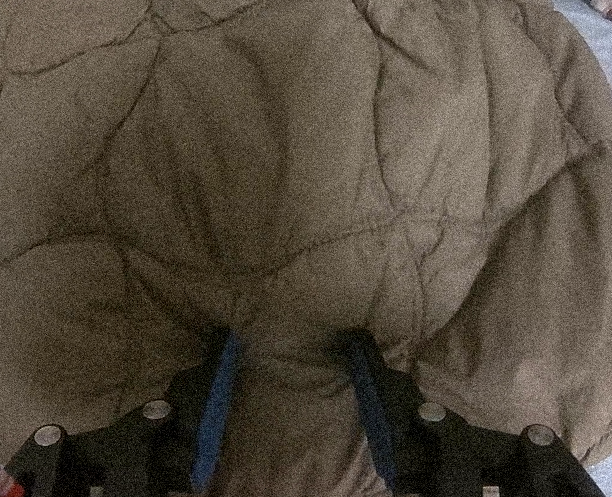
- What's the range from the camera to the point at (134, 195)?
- 11.3 centimetres
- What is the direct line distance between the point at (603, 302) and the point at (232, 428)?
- 12.6 centimetres
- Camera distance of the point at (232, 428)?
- 10.5 centimetres
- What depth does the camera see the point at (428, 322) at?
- 11.5 centimetres
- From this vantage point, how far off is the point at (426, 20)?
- 11.2 centimetres
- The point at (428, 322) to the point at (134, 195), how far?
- 10.5 centimetres
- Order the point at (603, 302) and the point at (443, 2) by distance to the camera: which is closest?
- The point at (603, 302)
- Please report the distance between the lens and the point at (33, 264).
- 10.5 centimetres
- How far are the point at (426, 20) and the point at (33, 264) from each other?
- 16.5 centimetres
